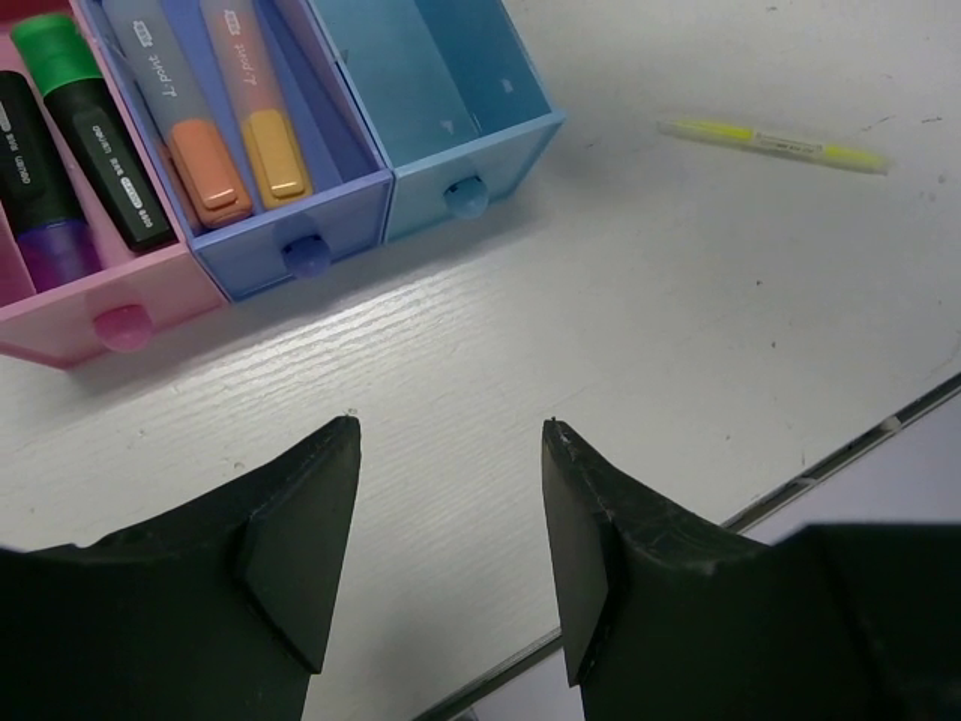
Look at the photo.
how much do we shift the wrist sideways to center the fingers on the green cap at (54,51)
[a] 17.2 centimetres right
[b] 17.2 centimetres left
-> b
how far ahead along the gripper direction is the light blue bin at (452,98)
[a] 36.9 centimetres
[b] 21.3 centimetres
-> b
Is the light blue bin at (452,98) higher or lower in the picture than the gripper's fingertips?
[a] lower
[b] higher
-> b
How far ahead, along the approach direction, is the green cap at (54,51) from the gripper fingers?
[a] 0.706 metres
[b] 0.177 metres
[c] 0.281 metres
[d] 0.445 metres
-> b
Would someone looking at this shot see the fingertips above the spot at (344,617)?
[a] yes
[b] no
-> a
